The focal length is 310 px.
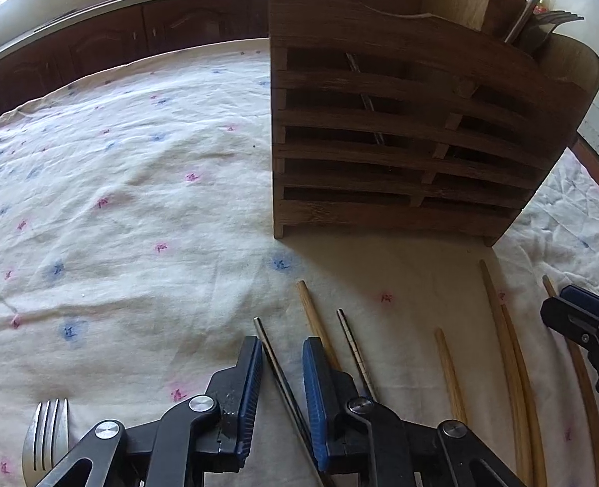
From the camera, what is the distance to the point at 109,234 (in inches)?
5.95

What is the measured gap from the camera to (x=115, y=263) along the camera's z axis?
14.0 cm

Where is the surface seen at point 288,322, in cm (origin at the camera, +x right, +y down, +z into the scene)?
(-0.5, 3.4, 13.2)

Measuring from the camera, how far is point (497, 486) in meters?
0.042

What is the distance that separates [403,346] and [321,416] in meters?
0.070

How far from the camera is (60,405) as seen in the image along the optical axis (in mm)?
93

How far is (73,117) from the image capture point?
232 mm

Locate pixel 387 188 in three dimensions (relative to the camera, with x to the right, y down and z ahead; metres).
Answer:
(0.039, -0.025, 0.135)

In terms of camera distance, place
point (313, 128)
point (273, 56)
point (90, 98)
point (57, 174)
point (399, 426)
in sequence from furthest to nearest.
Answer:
1. point (90, 98)
2. point (57, 174)
3. point (313, 128)
4. point (273, 56)
5. point (399, 426)

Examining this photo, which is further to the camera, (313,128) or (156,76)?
(156,76)

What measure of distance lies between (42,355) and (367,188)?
17.4 cm

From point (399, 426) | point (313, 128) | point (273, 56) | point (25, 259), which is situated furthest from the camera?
point (25, 259)

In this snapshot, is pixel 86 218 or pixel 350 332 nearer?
pixel 350 332

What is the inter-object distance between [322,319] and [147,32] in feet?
3.678

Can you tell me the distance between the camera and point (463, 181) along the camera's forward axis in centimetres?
13.4

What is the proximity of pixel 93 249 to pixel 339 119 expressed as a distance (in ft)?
0.461

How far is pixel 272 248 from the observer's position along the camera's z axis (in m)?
0.154

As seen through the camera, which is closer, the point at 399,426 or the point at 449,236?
the point at 399,426

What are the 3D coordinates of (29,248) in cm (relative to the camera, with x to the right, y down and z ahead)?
(-16.7, -0.1, 14.0)

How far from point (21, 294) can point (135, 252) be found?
78 mm

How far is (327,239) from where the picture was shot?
0.161m

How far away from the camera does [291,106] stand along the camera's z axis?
0.103m

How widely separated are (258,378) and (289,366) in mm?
20
